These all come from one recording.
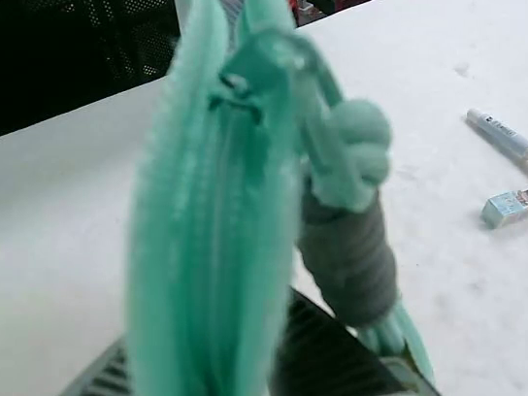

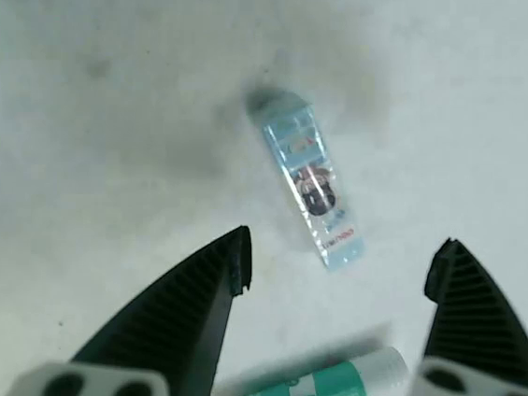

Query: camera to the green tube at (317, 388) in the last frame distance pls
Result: 195 mm
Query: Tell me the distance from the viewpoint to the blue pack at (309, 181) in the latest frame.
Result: 156 mm
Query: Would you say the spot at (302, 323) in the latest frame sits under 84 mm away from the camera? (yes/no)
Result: no
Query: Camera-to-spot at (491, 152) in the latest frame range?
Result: 177 mm
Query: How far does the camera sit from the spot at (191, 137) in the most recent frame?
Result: 147 mm
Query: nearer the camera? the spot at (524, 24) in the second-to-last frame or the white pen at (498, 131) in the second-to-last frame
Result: the white pen at (498, 131) in the second-to-last frame
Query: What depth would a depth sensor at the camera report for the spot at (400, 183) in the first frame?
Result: 328 mm
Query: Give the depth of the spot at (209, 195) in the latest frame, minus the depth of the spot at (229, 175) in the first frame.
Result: 43 mm
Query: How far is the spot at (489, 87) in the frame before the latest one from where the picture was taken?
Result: 389 mm
